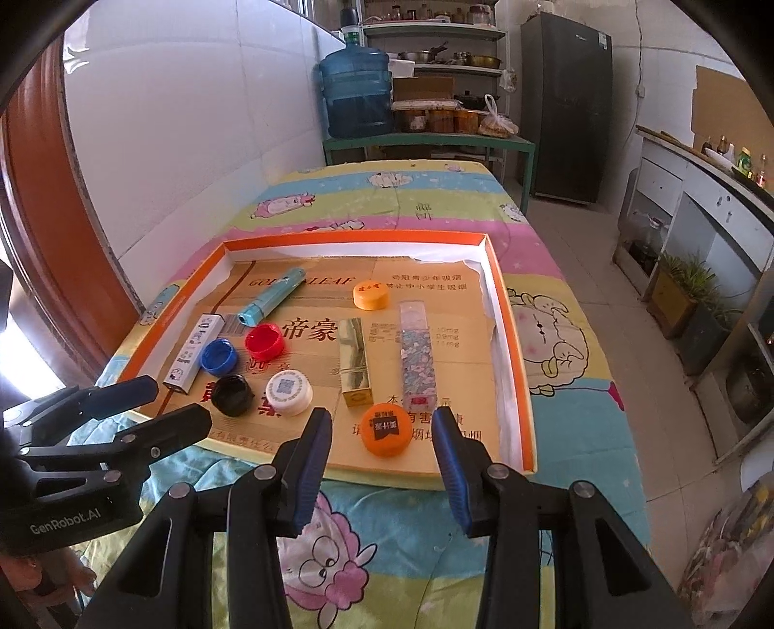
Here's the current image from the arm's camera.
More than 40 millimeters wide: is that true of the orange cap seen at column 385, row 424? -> Nope.
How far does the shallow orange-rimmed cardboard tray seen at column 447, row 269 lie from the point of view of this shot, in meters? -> 0.273 meters.
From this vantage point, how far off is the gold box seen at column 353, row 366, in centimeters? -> 18.1 centimeters.
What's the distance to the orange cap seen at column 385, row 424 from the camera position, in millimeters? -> 159 millimeters.
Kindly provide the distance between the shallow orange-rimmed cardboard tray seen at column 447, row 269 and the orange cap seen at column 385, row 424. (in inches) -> 6.7 inches.
